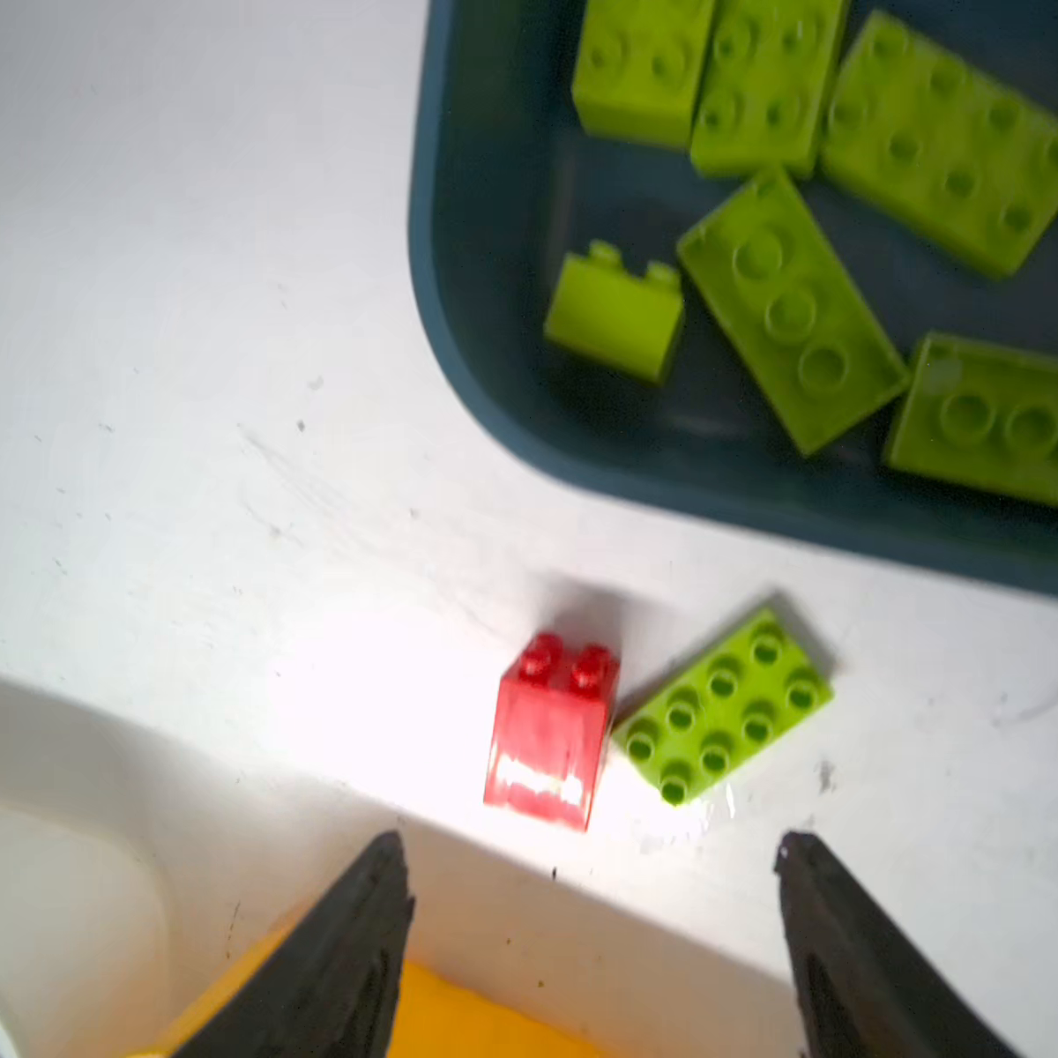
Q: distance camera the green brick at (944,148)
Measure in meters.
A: 0.148
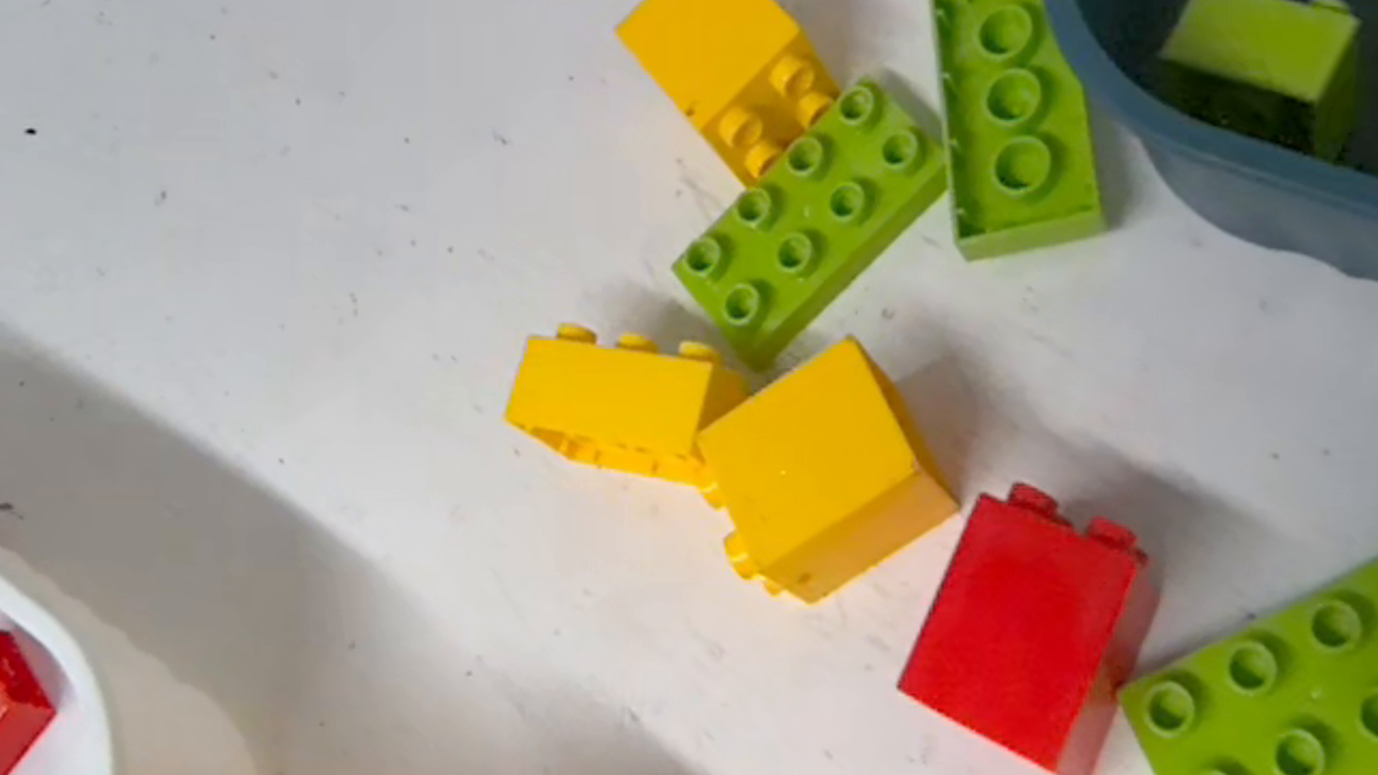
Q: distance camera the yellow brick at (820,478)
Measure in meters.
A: 0.285
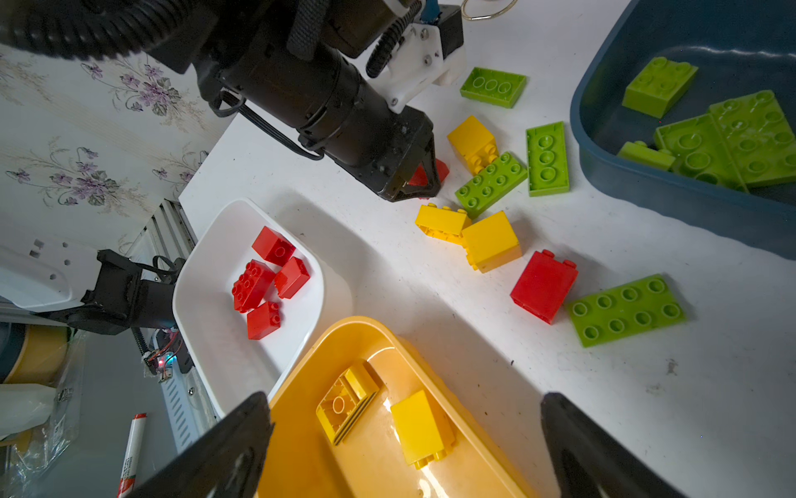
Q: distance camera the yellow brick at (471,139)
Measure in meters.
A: 0.271
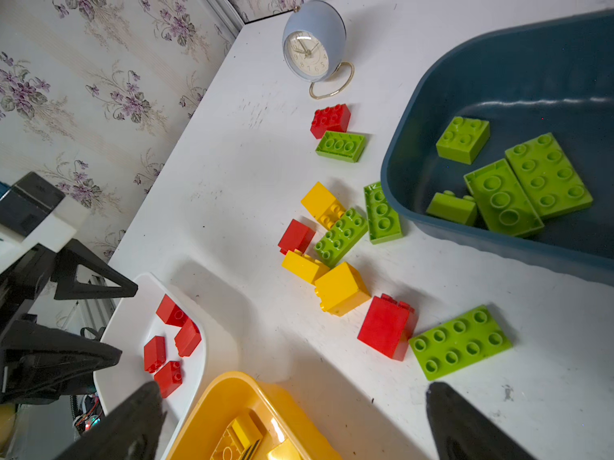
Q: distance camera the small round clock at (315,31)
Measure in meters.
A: 0.350
